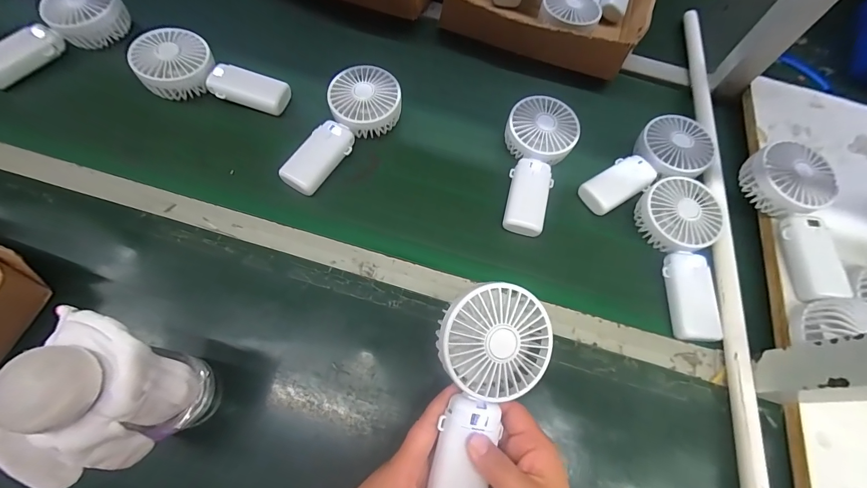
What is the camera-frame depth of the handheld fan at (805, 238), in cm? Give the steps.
Opposite edges: (769, 143), (848, 297)
Physical span across the line of sight ≈ 19.2 cm
Span in the image = √((848 - 769)² + (297 - 143)²) = 173 px
Focal length ≈ 370 px
Distance from the camera = focal length × physical span / span in the image = 370 × 19.2 / 173 = 41.1 cm
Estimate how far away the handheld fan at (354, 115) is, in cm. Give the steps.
Opposite edges: (383, 68), (308, 196)
Physical span across the line of sight ≈ 18.2 cm
Span in the image = √((383 - 308)² + (196 - 68)²) = 148 px
Distance from the camera = focal length × physical span / span in the image = 370 × 18.2 / 148 = 45.5 cm
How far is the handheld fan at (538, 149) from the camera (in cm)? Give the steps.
Opposite edges: (552, 97), (507, 230)
Physical span across the line of sight ≈ 17.2 cm
Span in the image = √((552 - 507)² + (230 - 97)²) = 140 px
Distance from the camera = focal length × physical span / span in the image = 370 × 17.2 / 140 = 45.5 cm
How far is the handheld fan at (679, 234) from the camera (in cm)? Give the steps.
Opposite edges: (680, 176), (680, 339)
Physical span across the line of sight ≈ 18.1 cm
Span in the image = 339 - 176 = 163 px
Distance from the camera = focal length × physical span / span in the image = 370 × 18.1 / 163 = 41.1 cm
